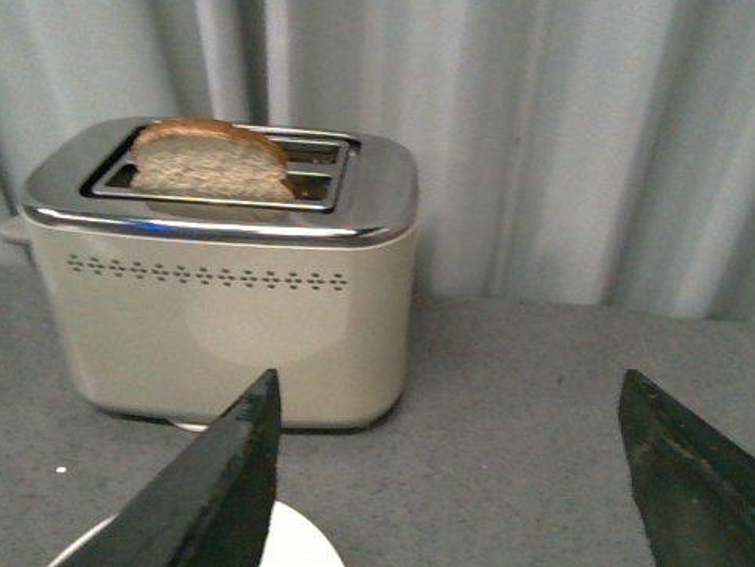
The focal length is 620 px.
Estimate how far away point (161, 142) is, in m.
0.37
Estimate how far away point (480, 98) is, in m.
0.54
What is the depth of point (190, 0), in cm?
50.5
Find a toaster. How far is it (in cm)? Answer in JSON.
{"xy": [224, 309], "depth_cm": 38.8}
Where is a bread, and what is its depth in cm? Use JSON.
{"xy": [209, 162], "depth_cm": 37.7}
